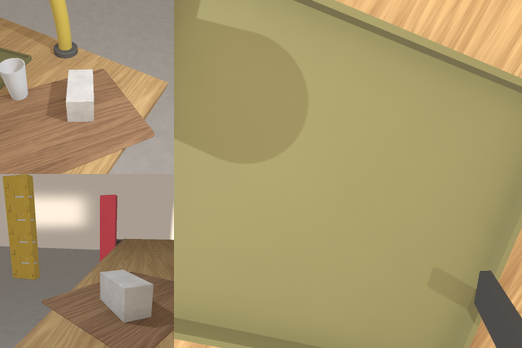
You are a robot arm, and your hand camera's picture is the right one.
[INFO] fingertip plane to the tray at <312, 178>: 11.4 centimetres
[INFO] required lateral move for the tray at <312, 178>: left
